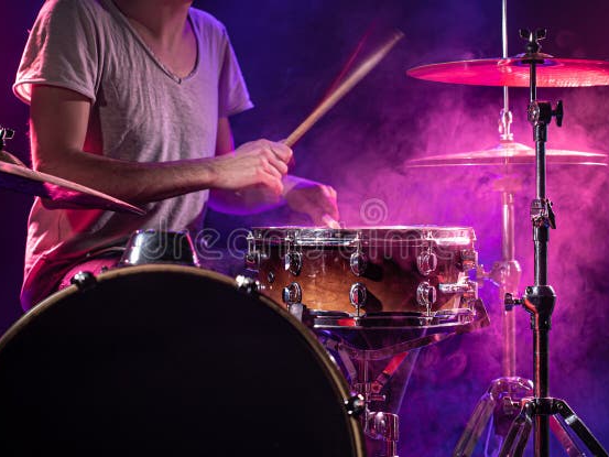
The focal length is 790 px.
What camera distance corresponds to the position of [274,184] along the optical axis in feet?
7.02

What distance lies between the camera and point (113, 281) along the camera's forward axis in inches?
53.5

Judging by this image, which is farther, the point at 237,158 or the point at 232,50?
the point at 232,50

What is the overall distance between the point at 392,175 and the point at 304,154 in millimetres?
366

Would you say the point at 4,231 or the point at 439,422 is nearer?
the point at 4,231

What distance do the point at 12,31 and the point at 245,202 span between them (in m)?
0.96

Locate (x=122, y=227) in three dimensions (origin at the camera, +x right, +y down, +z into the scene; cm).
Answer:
(-52, 0, 228)

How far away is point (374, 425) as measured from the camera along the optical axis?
2183 mm

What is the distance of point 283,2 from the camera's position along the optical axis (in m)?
3.04

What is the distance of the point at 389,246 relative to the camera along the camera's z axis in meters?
2.05

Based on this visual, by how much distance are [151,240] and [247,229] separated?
5.47 feet

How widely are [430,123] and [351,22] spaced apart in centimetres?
51

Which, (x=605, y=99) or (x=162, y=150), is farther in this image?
(x=605, y=99)

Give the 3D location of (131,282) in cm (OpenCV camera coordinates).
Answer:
(-30, 9, 136)

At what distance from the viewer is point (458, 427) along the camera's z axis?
3205 mm

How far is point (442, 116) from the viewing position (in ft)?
10.4

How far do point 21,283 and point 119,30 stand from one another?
99cm

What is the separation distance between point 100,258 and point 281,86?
121 cm

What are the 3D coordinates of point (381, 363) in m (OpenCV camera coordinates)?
(0.23, 0.40, 2.36)

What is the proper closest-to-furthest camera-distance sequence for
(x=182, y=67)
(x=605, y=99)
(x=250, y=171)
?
1. (x=250, y=171)
2. (x=182, y=67)
3. (x=605, y=99)

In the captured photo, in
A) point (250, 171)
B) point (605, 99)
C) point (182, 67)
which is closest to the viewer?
point (250, 171)

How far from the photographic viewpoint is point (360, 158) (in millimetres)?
3154

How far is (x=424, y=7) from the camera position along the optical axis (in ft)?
10.1
